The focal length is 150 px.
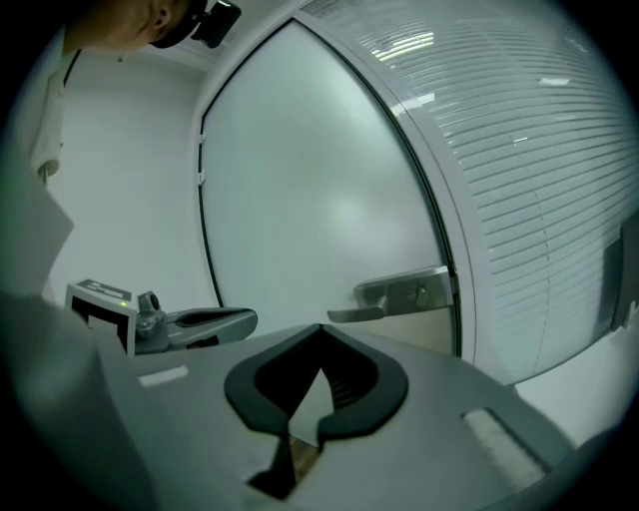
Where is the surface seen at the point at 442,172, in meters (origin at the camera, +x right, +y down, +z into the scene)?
(0.184, -0.123, 0.174)

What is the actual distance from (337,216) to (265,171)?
9.96 inches

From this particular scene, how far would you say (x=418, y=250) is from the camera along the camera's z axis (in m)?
0.23

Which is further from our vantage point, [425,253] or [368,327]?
[368,327]

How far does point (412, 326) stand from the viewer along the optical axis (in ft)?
0.80

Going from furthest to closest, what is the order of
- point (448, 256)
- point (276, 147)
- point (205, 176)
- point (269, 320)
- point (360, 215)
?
1. point (205, 176)
2. point (269, 320)
3. point (276, 147)
4. point (360, 215)
5. point (448, 256)

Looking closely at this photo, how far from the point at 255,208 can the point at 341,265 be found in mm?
295

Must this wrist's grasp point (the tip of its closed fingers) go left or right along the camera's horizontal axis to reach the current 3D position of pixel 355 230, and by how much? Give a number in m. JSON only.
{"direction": "right", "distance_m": 0.074}

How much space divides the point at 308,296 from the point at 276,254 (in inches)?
5.37

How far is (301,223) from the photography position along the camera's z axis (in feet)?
1.09

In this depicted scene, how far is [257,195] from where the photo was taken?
1.288 ft

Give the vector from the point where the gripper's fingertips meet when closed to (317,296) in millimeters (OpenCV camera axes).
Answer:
(-1, 45, 229)

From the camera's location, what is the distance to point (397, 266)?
9.82 inches

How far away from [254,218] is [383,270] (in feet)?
1.20

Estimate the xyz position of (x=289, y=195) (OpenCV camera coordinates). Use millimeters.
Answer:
(-75, -139, 340)

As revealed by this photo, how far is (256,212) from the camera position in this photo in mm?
401

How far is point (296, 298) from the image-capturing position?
0.36m

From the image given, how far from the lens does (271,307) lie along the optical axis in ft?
1.36

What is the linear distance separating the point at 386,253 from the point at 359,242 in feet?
0.17

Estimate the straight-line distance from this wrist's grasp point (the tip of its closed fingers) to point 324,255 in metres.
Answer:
0.21

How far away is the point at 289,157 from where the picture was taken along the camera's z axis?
1.079 ft

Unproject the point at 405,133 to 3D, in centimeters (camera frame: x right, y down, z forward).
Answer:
(14.1, -20.1, 19.1)

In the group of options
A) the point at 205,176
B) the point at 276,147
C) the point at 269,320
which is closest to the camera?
the point at 276,147

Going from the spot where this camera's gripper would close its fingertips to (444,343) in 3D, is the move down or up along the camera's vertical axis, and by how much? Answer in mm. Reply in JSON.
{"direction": "down", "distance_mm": 116}

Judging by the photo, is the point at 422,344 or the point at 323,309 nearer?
the point at 422,344

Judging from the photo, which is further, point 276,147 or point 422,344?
point 276,147

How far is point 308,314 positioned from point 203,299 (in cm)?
57.1
